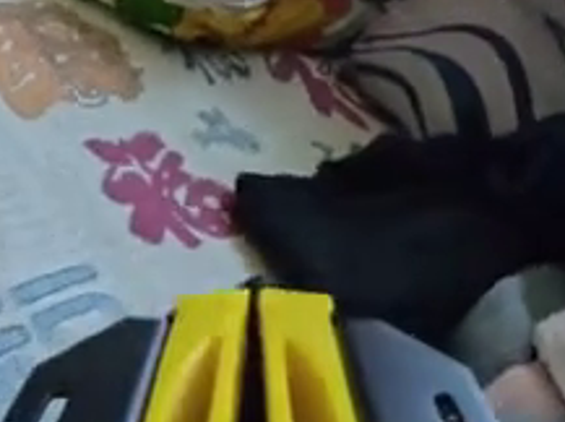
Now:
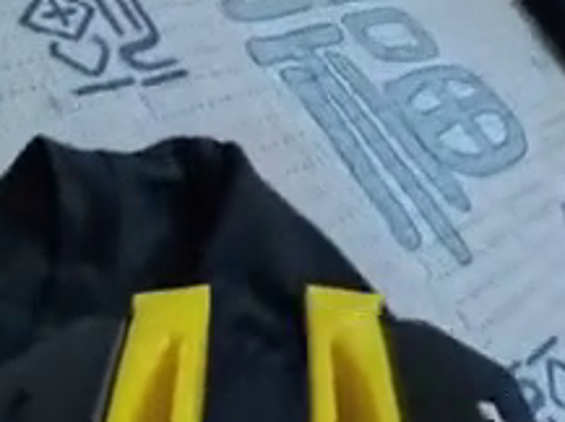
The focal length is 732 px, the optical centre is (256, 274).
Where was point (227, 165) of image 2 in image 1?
out of view
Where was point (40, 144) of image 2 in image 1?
out of view
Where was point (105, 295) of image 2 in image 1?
out of view
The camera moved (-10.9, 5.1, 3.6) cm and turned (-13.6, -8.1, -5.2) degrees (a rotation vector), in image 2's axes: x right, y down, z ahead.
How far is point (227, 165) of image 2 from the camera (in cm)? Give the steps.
In image 1: out of view, so can't triangulate
Depth by eye: about 25.7 cm
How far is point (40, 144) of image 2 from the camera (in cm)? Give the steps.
In image 1: out of view, so can't triangulate
Depth by eye: about 22.8 cm
